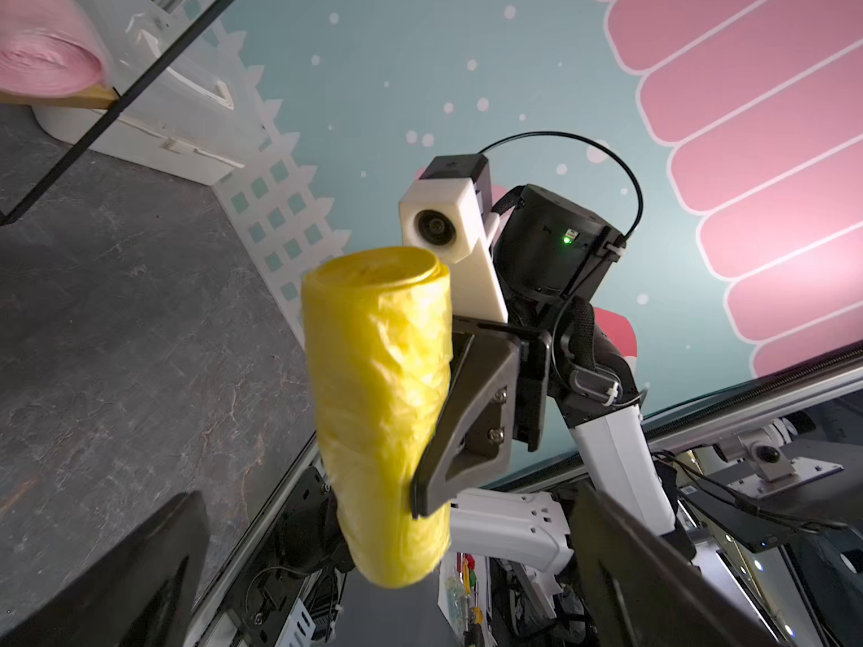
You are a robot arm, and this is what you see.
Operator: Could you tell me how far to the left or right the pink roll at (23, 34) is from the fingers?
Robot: 6.6 in to the left
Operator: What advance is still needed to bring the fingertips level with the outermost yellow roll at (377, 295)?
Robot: 1.6 in
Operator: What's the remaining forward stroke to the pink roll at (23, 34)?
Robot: 5.8 in
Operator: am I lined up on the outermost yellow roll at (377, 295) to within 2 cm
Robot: No
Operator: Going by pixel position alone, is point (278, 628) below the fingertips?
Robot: Yes
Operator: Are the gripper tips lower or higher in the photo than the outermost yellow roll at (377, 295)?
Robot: Lower
